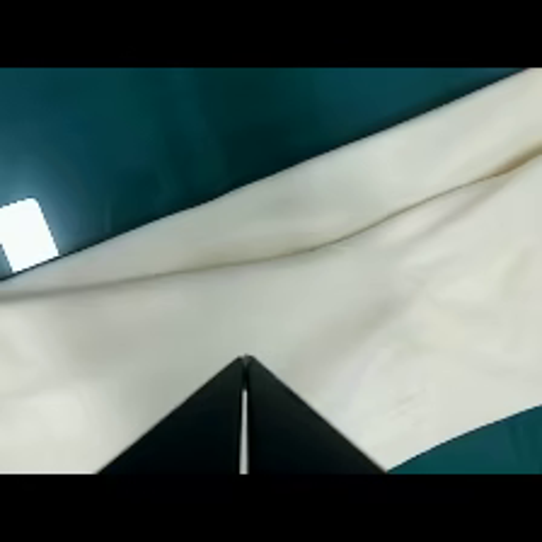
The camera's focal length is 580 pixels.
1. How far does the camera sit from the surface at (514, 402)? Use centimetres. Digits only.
30.1
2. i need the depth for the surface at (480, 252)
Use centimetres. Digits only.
28.2
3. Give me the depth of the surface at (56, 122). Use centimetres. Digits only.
24.0
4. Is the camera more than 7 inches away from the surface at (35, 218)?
Yes
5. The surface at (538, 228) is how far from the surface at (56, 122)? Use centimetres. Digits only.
23.0
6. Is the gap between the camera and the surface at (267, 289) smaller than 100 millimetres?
No
